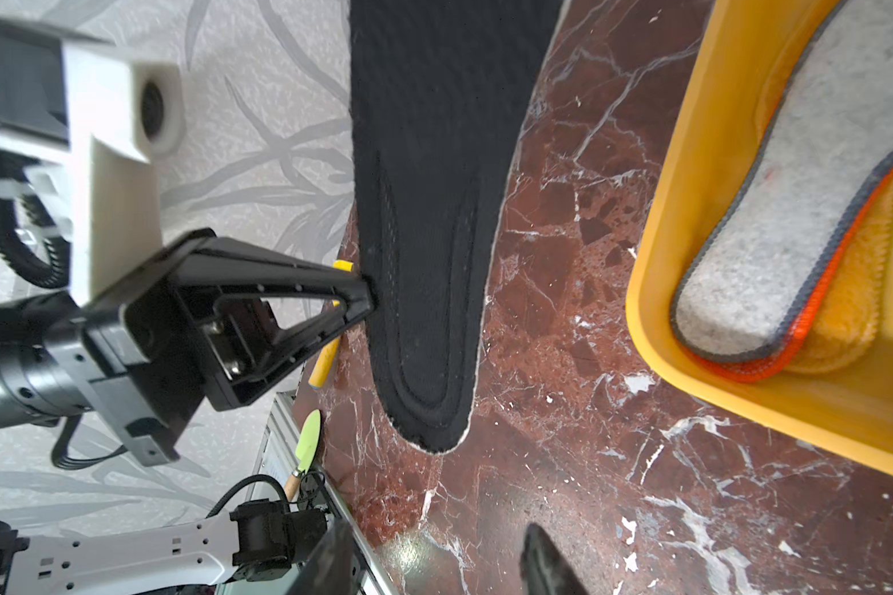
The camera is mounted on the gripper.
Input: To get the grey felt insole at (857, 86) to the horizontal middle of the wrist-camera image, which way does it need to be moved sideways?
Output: Left
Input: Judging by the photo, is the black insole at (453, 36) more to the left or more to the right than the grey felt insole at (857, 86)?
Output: Left
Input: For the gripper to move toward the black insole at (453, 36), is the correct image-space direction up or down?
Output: Up
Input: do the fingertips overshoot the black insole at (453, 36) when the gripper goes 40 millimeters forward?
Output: No
